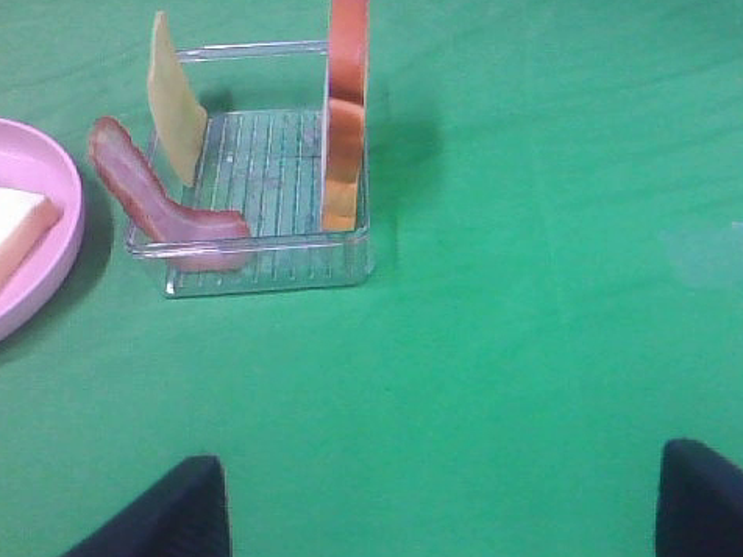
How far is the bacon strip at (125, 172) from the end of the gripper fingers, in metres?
0.362 metres
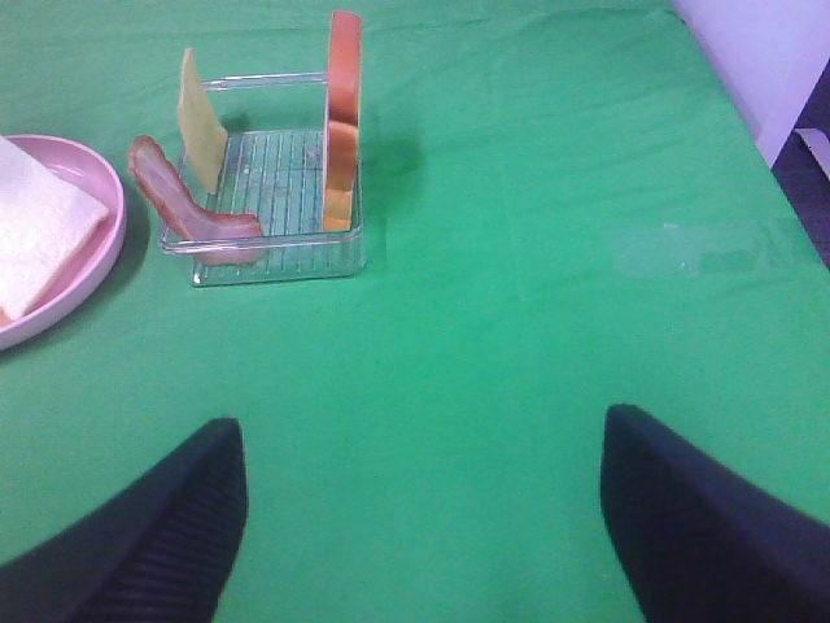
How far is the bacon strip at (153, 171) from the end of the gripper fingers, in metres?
0.360 metres
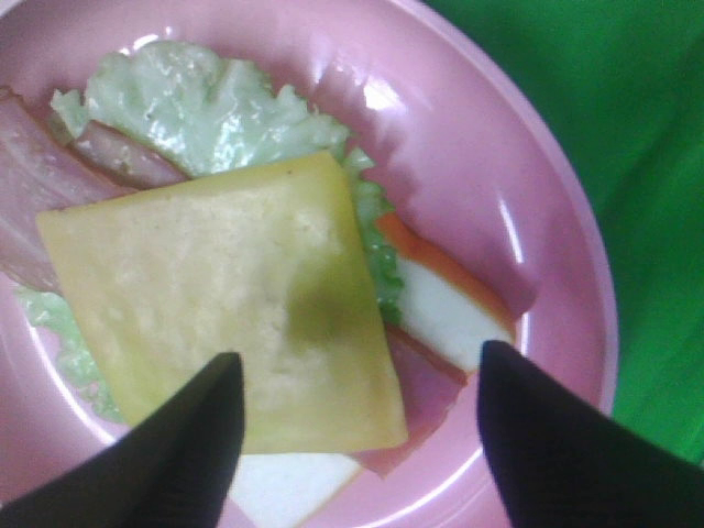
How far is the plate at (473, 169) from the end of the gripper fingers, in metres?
0.069 metres
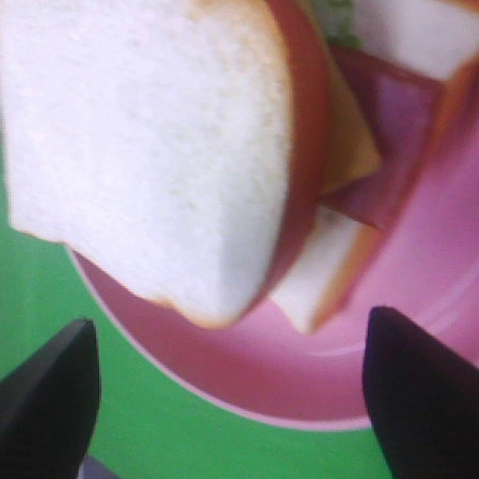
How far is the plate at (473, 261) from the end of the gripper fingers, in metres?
0.078 metres
